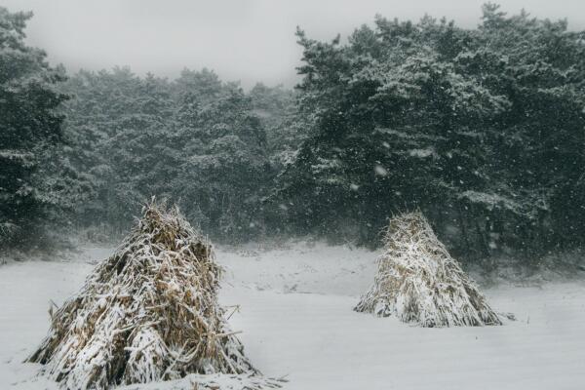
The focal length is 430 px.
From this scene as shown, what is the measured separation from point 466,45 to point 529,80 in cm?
305

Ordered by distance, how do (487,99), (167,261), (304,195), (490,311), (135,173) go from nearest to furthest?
(167,261), (490,311), (487,99), (304,195), (135,173)

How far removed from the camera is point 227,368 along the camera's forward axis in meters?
2.88

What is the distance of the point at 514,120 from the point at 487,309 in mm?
12975

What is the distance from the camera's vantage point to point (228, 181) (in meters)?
25.3

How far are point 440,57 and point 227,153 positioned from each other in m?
12.1

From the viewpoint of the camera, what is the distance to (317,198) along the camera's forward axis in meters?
22.0

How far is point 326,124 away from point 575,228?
31.4ft

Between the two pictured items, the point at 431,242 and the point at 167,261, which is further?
the point at 431,242

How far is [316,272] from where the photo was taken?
15.9 m

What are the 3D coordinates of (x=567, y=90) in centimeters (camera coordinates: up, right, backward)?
(344, 903, -1427)

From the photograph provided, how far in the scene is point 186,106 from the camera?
27906 millimetres

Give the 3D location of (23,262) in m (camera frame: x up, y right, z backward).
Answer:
(-1.78, -7.04, -11.41)

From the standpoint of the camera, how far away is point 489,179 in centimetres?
1488

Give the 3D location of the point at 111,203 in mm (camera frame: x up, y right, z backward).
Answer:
(-481, -10492, -25234)

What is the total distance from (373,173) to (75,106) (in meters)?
23.3

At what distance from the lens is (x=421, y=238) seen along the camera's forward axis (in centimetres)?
586

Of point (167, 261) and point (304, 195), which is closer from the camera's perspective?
point (167, 261)

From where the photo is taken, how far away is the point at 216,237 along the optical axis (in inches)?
989

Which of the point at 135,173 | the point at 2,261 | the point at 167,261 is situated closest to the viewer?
the point at 167,261

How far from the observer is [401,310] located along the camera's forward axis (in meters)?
5.12

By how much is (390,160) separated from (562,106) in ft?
19.8

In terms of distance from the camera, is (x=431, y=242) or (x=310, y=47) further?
(x=310, y=47)
